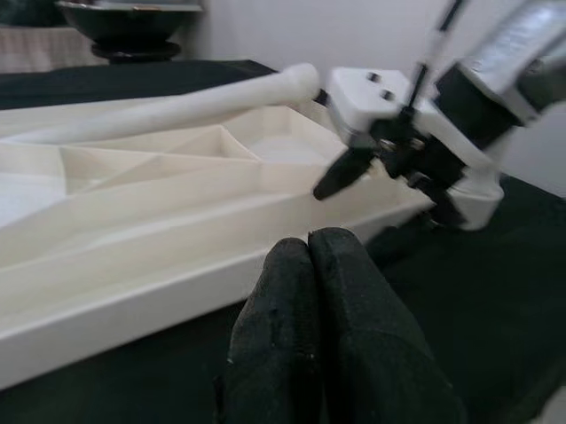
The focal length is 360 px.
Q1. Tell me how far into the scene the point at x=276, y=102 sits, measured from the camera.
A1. 46.7 centimetres

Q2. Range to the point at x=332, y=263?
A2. 7.6 centimetres

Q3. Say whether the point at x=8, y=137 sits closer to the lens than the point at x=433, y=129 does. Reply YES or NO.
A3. NO

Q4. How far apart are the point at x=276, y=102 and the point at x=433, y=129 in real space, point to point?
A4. 30.1 centimetres

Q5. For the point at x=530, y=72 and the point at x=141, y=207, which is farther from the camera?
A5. the point at x=141, y=207

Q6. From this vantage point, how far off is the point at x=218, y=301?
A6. 22.9 centimetres

